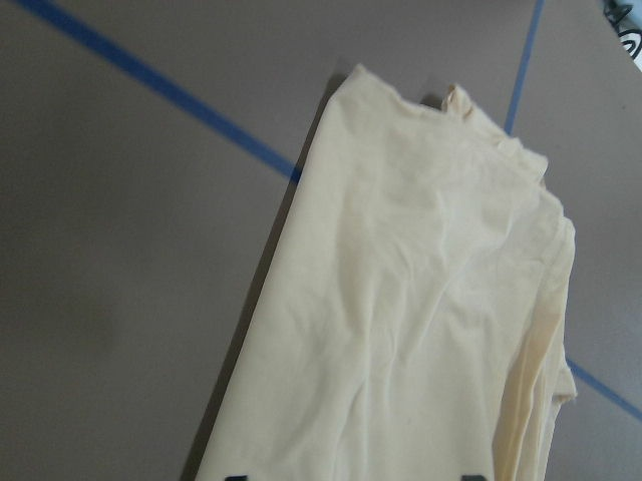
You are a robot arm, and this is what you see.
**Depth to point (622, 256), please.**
20.6 inches

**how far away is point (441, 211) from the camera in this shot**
12.8 inches

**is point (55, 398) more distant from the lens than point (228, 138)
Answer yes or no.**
no

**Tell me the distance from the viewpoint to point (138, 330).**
8.5 inches

